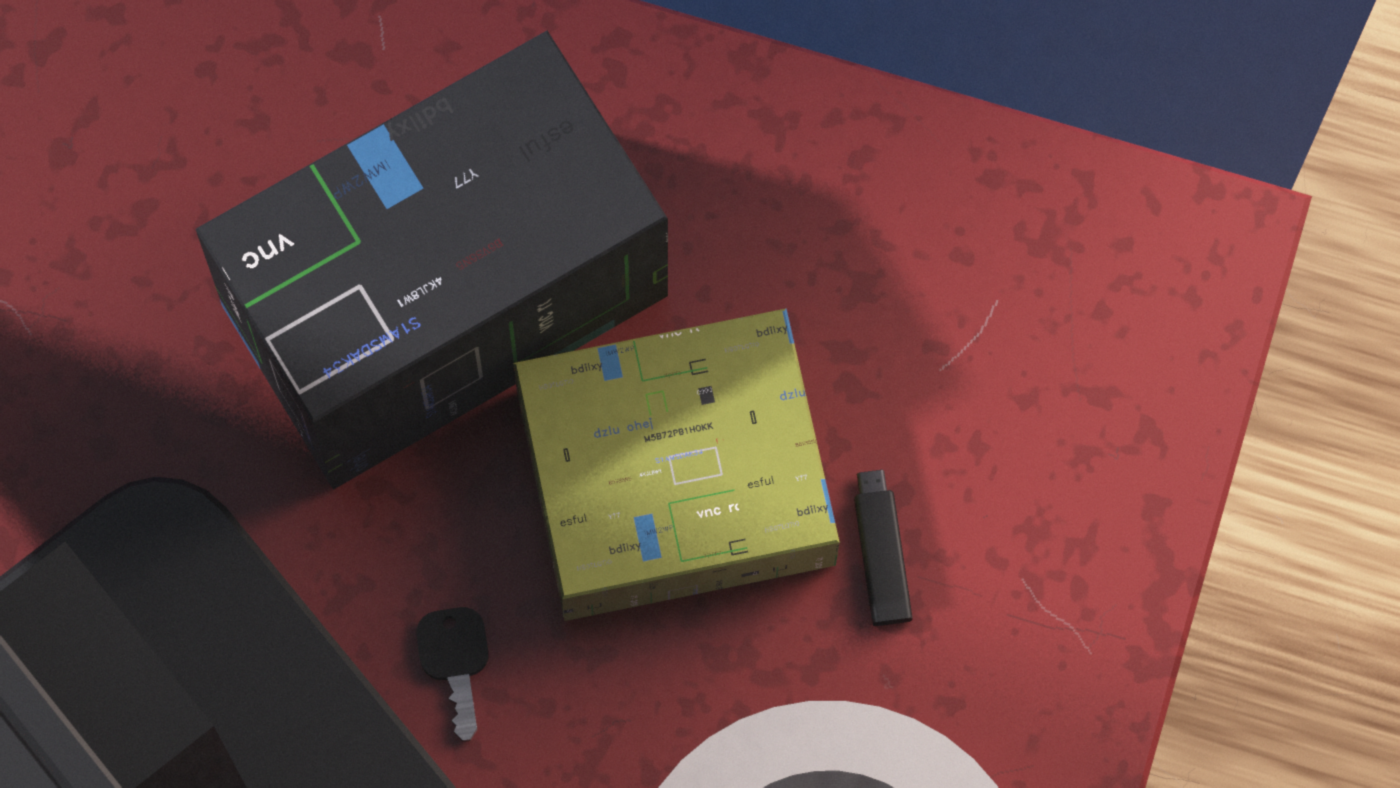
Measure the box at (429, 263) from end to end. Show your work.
Actual span ~ 12.3 cm
Edge pixels: (257, 363), (623, 151)
Apparent span = sqrt((623 - 257)**2 + (363 - 151)**2) = 423 px
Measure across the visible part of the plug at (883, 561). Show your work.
Actual span ~ 4.7 cm
Edge pixels: (870, 471), (892, 623)
Apparent span = sqrt((892 - 870)**2 + (623 - 471)**2) = 154 px
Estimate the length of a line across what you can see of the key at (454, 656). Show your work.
Actual span ~ 4.0 cm
Edge pixels: (447, 609), (467, 740)
Apparent span = sqrt((467 - 447)**2 + (740 - 609)**2) = 133 px
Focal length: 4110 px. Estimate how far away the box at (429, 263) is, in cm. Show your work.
Depth = focal length * actual span / apparent span = 4110 * 12.3 / 423 = 119.5 cm
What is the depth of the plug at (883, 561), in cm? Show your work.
Depth = focal length * actual span / apparent span = 4110 * 4.7 / 154 = 125.4 cm
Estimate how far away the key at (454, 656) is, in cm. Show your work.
Depth = focal length * actual span / apparent span = 4110 * 4.0 / 133 = 123.6 cm
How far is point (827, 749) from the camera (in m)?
1.15
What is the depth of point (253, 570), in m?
1.21
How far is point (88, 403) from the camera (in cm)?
122.9
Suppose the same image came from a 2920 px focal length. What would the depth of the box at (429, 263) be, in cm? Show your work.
Depth = focal length * actual span / apparent span = 2920 * 12.3 / 423 = 84.9 cm
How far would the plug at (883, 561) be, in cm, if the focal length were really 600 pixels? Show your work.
Depth = focal length * actual span / apparent span = 600 * 4.7 / 154 = 18.3 cm
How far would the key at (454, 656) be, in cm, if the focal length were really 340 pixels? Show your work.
Depth = focal length * actual span / apparent span = 340 * 4.0 / 133 = 10.2 cm
